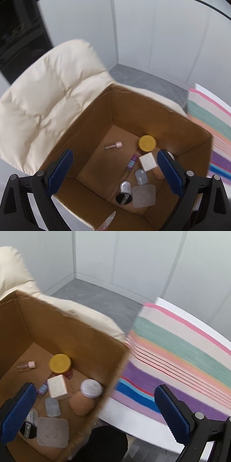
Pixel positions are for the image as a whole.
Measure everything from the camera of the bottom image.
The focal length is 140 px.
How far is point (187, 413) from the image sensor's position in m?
0.076

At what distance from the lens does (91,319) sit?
0.379 meters

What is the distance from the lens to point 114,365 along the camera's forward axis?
0.283 metres

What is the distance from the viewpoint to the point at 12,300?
0.841 feet

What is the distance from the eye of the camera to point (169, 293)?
40.94 inches

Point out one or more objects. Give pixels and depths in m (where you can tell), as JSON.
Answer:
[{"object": "white round jar", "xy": [91, 387], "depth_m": 0.359}, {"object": "white cube box", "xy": [58, 385], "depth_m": 0.313}, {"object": "peach sponge", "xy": [81, 404], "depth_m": 0.339}, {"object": "striped cloth", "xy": [185, 364], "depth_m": 0.431}, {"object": "pink cap", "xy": [32, 364], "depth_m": 0.359}, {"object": "open cardboard box", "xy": [112, 373]}]

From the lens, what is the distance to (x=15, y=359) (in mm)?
364

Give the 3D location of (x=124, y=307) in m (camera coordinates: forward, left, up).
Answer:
(1.203, -0.081, 0.340)

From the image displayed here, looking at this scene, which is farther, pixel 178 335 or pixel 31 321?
pixel 178 335

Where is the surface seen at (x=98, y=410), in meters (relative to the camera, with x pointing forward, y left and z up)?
(0.166, 0.019, -0.081)

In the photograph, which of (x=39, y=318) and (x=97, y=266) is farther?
(x=97, y=266)

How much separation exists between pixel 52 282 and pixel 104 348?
1146mm

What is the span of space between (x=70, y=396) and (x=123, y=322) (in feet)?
2.759

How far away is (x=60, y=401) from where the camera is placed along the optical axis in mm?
343

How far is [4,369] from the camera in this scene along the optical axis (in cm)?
32.8

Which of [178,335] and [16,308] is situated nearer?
[16,308]

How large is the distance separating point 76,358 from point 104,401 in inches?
7.61

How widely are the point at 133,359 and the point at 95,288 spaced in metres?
1.098
